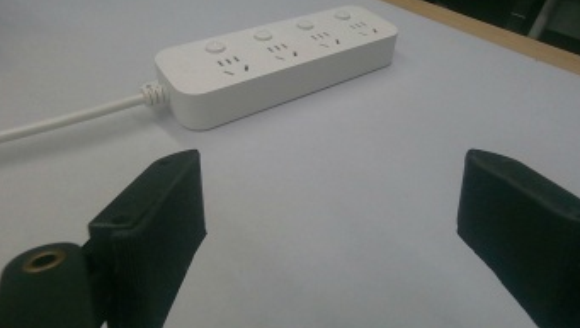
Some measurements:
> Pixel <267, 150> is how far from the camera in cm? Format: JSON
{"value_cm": 25.0}
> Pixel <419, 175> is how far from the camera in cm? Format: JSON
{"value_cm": 24.3}
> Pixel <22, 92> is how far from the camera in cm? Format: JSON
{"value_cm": 27.6}
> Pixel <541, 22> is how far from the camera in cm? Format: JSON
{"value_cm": 156.2}
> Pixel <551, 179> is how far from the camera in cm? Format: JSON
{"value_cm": 25.1}
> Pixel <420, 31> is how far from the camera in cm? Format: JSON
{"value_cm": 40.2}
